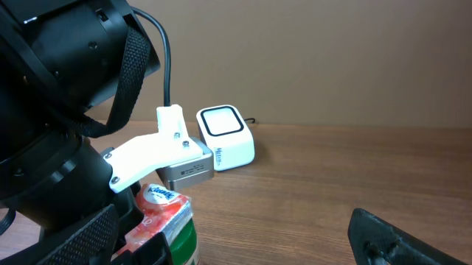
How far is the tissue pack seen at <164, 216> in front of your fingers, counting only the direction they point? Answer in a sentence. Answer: For the fingertips to be even with the tissue pack seen at <164, 216>, the arm must advance 8.7 centimeters.
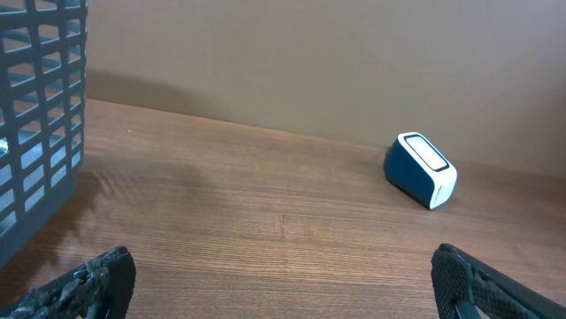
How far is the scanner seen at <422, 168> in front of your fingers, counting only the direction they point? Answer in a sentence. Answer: For the fingertips to be even with the scanner seen at <422, 168>, the arm must advance 34.9 centimeters.
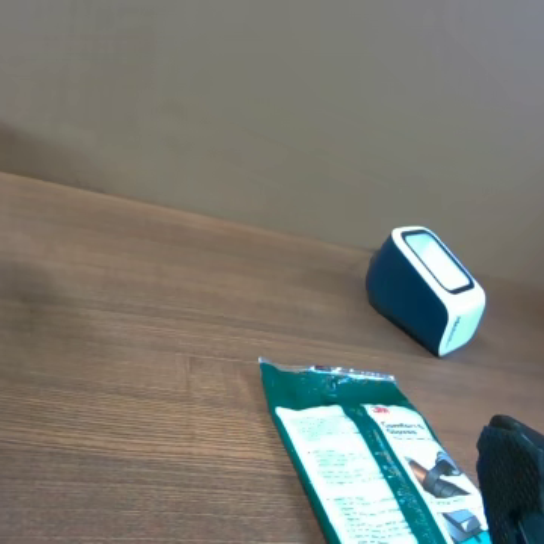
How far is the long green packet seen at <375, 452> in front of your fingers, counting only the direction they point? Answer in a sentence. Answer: For the fingertips to be even with the long green packet seen at <375, 452>, the arm must advance 17.1 centimeters.
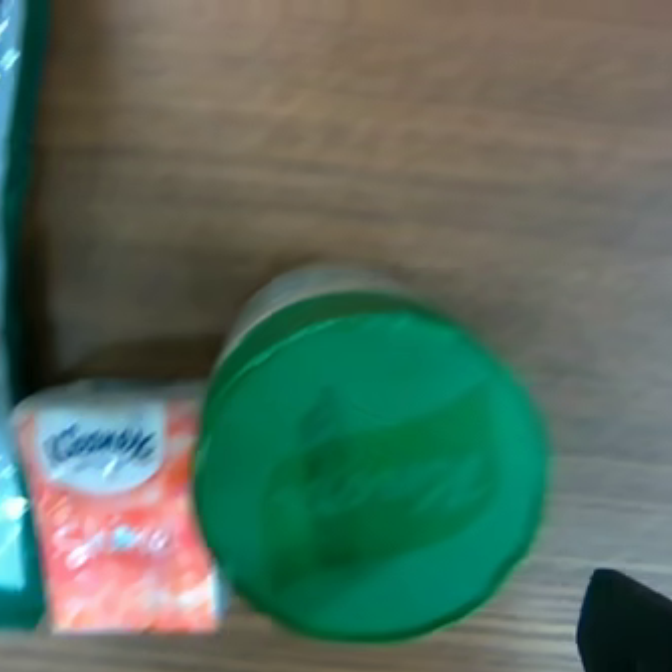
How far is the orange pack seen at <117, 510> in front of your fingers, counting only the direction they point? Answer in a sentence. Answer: For the fingertips to be even with the orange pack seen at <117, 510>, the arm must advance 7.7 centimeters.
